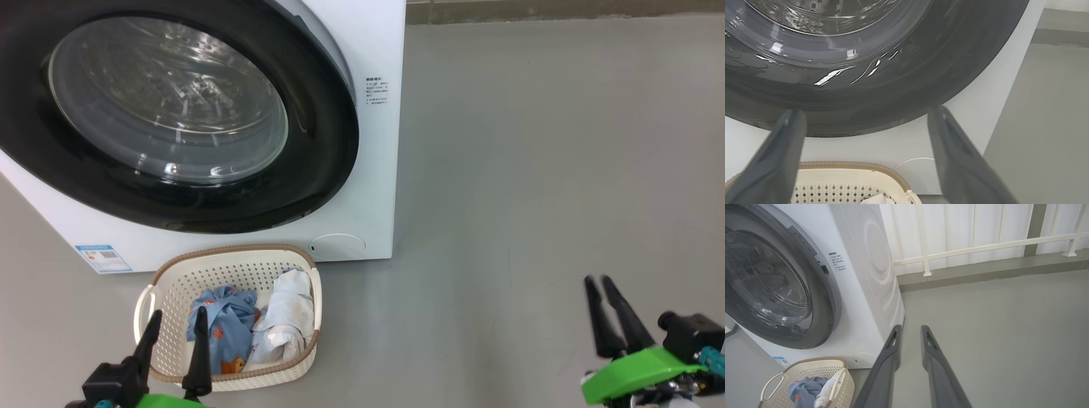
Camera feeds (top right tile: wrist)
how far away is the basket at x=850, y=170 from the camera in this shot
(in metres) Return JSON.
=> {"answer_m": 0.515}
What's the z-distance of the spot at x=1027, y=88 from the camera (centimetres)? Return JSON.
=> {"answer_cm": 98.5}
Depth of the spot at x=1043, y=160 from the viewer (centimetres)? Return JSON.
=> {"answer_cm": 75.8}
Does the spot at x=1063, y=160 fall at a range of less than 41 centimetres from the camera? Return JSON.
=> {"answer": false}
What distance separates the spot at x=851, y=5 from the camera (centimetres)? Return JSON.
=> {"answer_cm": 40.4}
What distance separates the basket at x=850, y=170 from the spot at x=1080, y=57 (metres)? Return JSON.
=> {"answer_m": 1.027}
